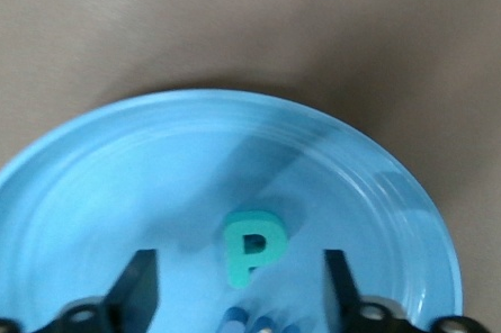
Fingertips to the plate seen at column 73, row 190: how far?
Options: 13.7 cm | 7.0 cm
7.0 cm

